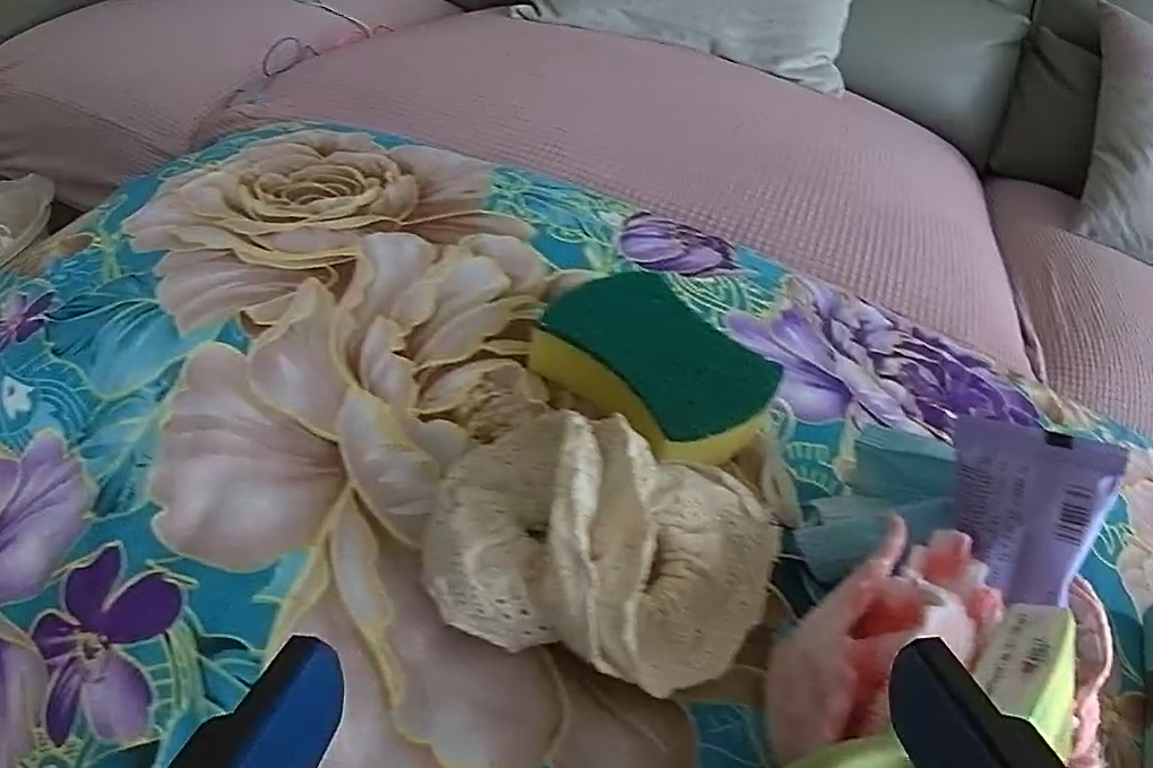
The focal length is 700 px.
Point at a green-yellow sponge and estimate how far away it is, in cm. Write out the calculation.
Position in the image: (617, 339)
Endpoints: (560, 298), (756, 433)
Span in pixels = sqrt((756 - 560)^2 + (433 - 298)^2) = 238 px
True span ≈ 10.0 cm
Depth = focal length * true span / span in pixels = 700 * 10.0 / 238 = 29.4 cm
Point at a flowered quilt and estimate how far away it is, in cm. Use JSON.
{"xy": [171, 446], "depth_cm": 23.8}
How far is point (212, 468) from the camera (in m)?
0.24
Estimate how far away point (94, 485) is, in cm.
22.1
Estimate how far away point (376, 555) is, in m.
0.23
